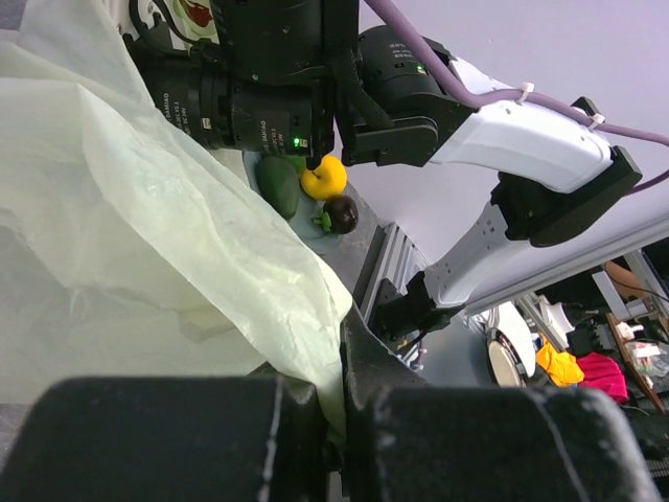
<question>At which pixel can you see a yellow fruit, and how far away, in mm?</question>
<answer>(324, 176), 680 mm</answer>
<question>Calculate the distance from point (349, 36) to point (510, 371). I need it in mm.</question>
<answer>Approximately 988 mm.</answer>
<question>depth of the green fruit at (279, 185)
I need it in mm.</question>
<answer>Approximately 590 mm.</answer>
